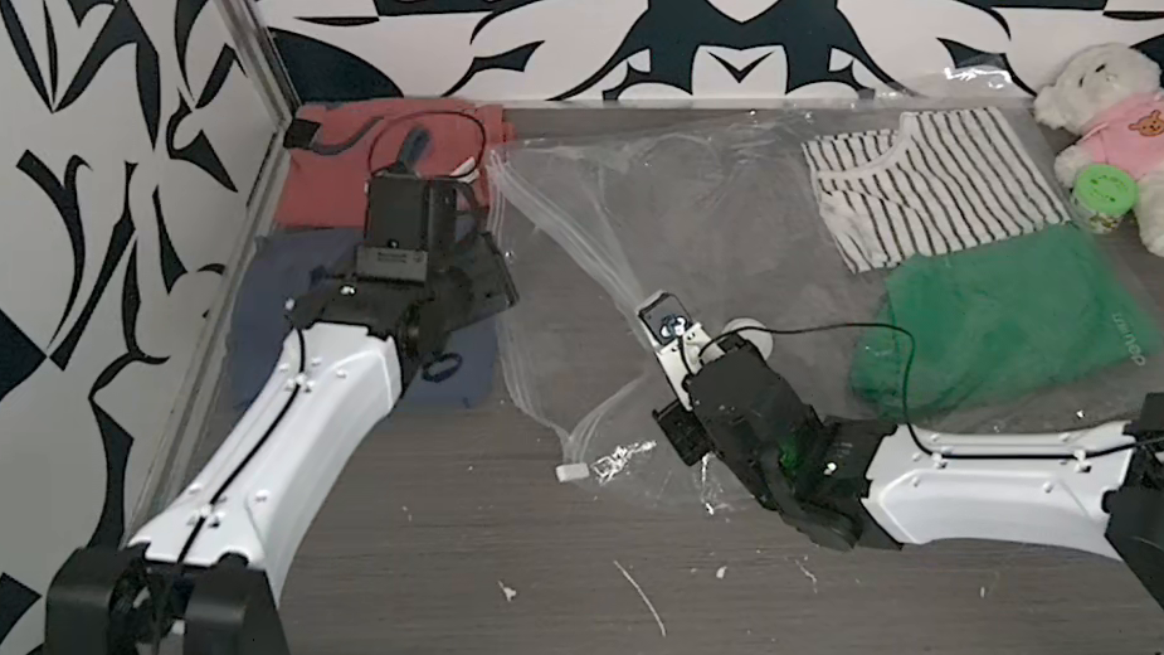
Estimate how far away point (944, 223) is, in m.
1.095
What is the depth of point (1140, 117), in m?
1.106
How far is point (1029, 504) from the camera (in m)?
0.528
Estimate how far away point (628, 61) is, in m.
1.215
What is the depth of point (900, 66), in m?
1.232
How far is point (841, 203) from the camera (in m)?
1.107
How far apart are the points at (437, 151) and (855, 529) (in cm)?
71.4
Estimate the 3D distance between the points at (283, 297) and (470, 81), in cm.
37.7
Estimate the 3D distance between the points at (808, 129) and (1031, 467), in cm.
69.5
